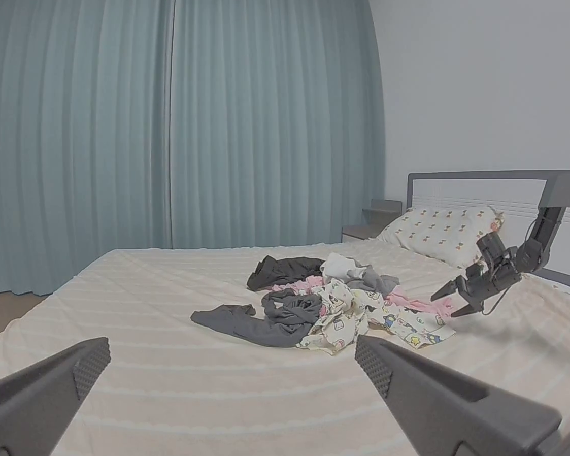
Query: Hey, which is nearer the camera, point 269,18 or point 78,205?
Result: point 78,205
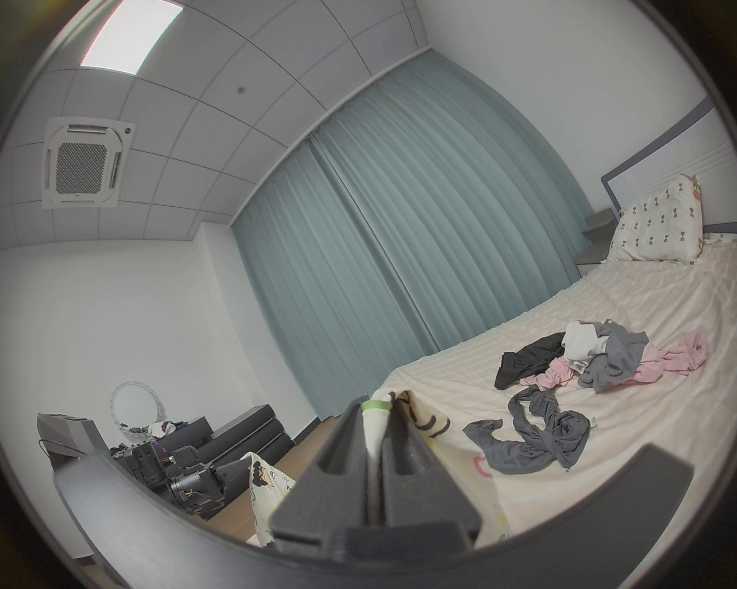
Query: Hey, which is nearer the camera, point 511,201 or point 369,323?
Result: point 511,201
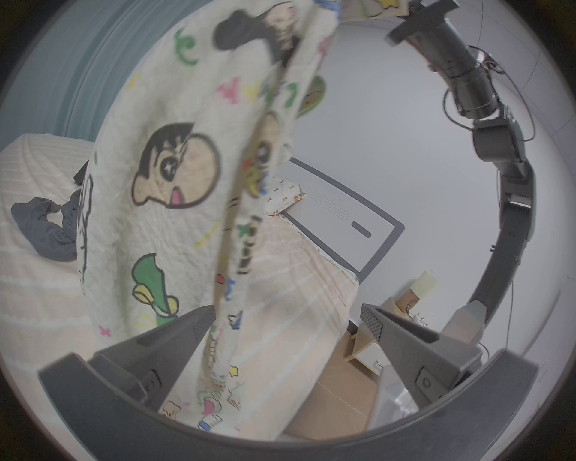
Query: Hey, which is nearer the camera, point 392,275 or point 322,128?
Result: point 392,275
